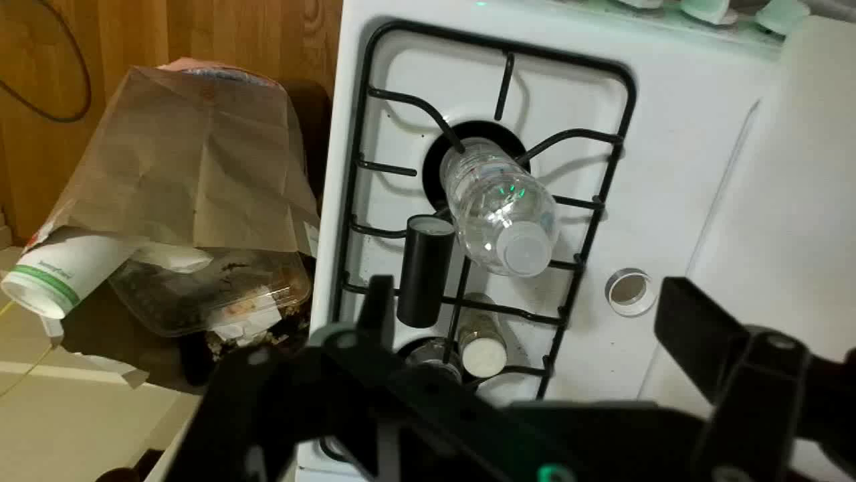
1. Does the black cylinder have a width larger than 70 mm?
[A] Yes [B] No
B
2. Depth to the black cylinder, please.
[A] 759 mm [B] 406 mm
B
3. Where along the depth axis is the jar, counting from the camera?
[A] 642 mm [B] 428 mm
B
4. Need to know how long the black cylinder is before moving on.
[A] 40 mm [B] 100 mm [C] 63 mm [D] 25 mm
B
